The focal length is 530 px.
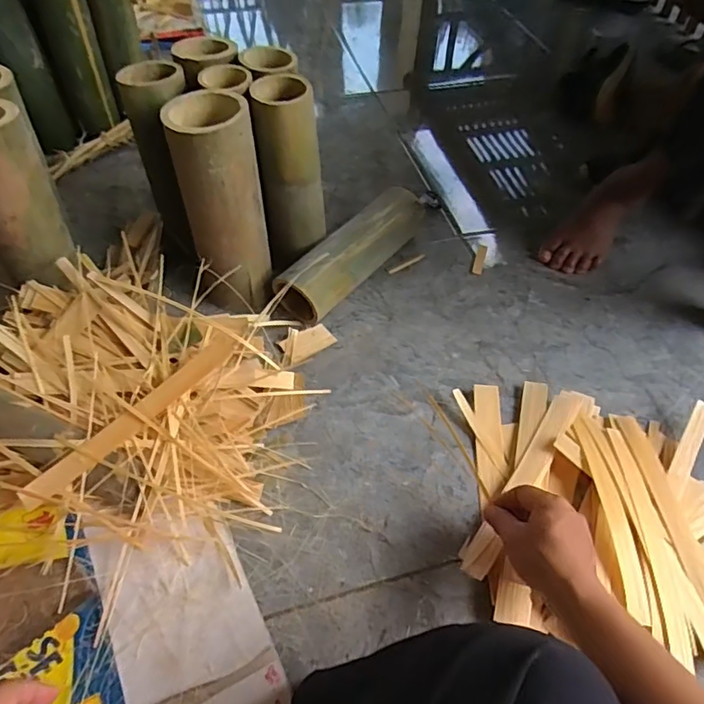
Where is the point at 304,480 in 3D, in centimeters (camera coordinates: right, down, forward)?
(-5.6, 15.3, 63.9)

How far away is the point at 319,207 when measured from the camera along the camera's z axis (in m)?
0.778

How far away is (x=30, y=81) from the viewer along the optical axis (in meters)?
0.905

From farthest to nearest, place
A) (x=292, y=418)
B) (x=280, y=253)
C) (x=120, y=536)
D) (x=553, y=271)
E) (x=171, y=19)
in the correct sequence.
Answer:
(x=171, y=19)
(x=553, y=271)
(x=280, y=253)
(x=292, y=418)
(x=120, y=536)

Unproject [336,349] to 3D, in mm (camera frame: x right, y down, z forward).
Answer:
(-22, -4, 761)

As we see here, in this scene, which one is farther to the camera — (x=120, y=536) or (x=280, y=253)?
(x=280, y=253)

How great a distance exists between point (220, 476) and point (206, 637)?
15.9cm

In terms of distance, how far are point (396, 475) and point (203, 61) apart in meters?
0.587

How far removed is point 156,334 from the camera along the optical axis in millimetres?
649

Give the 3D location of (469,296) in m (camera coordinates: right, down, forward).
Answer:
(0.181, -0.086, 0.827)

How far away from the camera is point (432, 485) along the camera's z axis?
641 mm

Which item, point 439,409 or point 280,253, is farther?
point 280,253

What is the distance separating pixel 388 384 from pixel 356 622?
298 mm

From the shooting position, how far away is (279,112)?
639 mm

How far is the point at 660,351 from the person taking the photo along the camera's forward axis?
786mm

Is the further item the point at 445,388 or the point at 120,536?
the point at 445,388

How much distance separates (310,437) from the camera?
0.674m

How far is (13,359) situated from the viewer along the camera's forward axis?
2.048 feet

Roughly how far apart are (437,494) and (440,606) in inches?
4.84

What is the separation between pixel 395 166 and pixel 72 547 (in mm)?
828

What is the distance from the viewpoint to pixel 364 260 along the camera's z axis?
808 mm

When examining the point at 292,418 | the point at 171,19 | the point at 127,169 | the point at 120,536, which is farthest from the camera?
the point at 171,19

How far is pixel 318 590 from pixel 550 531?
248 millimetres
